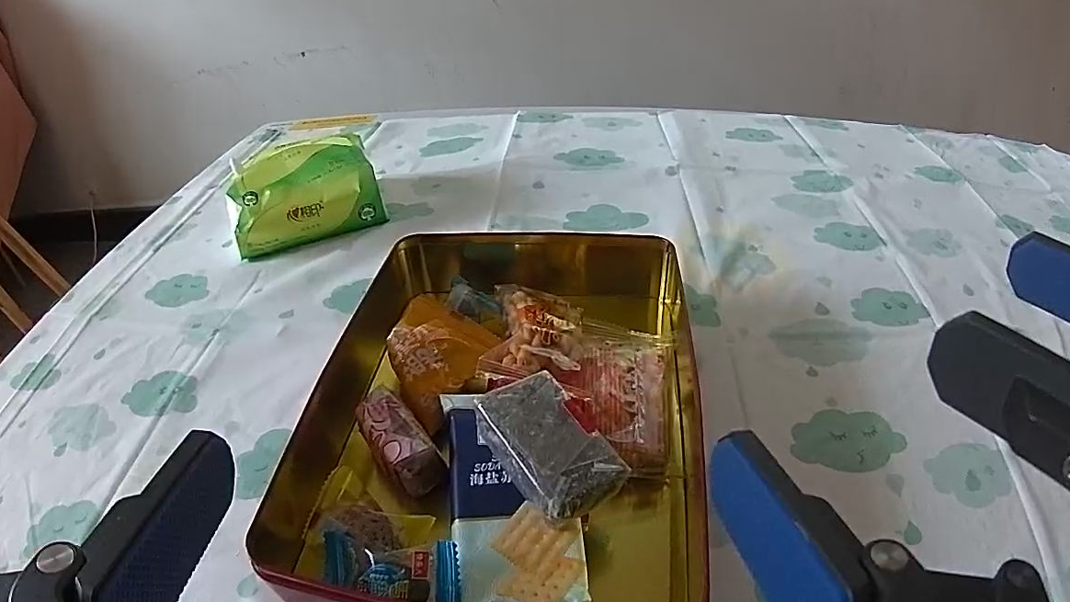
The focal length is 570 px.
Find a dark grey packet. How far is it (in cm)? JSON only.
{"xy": [549, 442], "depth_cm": 21.9}
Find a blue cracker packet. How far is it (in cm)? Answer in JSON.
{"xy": [475, 474], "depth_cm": 23.9}
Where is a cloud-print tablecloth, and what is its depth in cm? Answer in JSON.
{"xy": [842, 218], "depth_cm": 41.6}
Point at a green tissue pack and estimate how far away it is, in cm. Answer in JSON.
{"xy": [306, 205], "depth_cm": 45.9}
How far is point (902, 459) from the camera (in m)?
0.227
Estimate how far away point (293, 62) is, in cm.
140.0
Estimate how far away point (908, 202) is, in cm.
42.5
